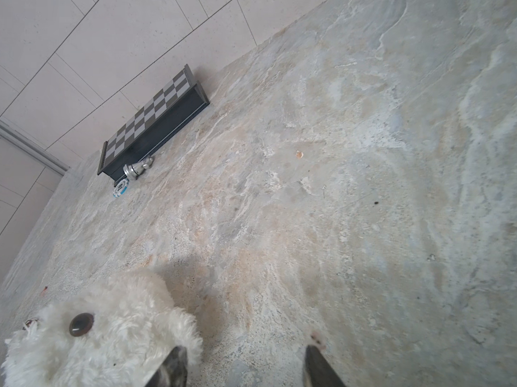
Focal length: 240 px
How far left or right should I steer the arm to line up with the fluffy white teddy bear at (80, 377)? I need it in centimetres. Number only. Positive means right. -11.2
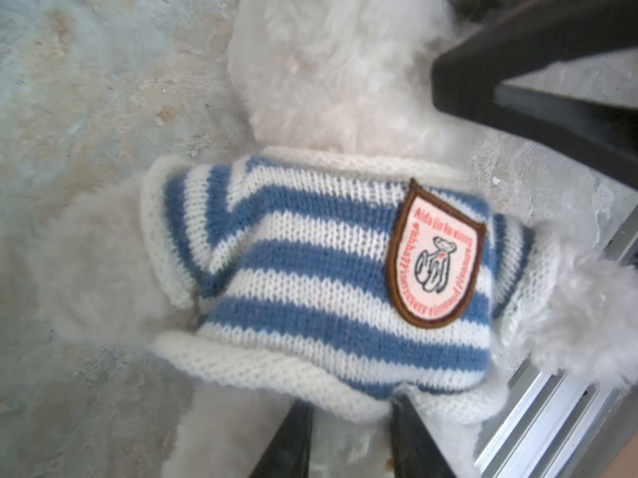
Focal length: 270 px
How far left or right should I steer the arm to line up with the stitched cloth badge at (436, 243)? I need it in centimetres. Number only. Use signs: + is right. 2.7
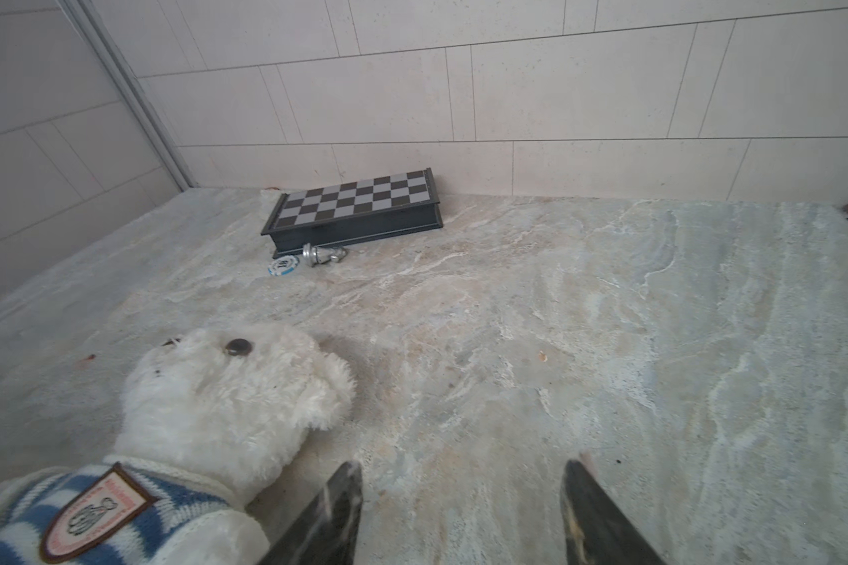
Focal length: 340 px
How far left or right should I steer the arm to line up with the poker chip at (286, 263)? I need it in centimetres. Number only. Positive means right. -22.6
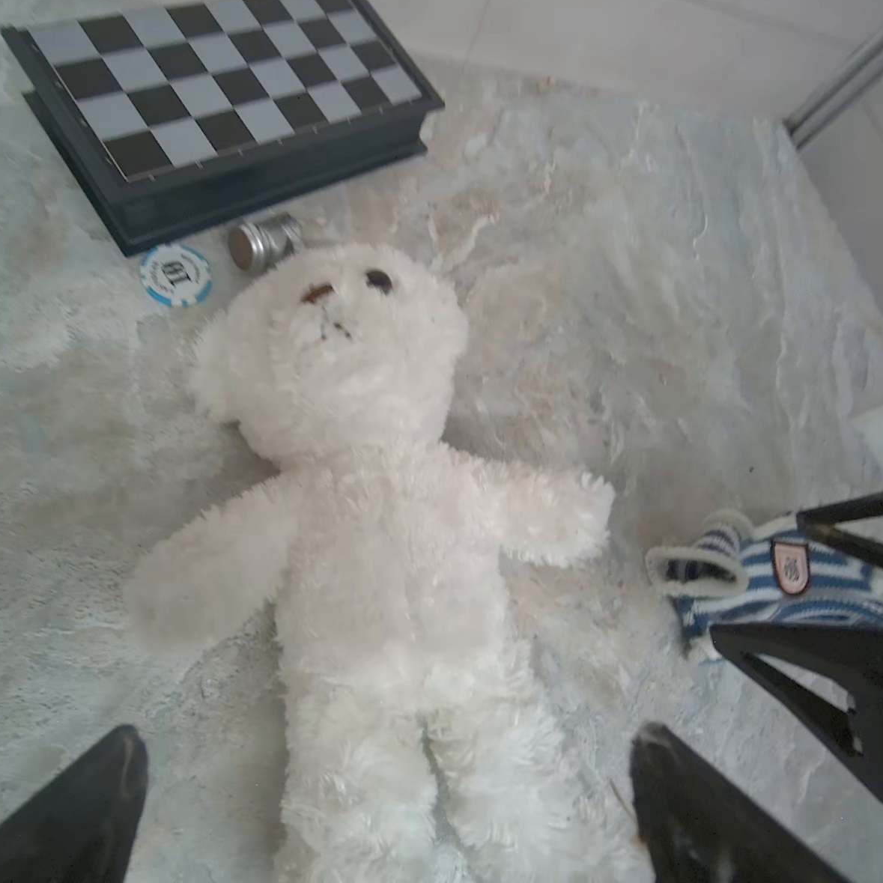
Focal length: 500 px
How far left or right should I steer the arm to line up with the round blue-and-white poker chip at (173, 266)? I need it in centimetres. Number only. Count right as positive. -12.6
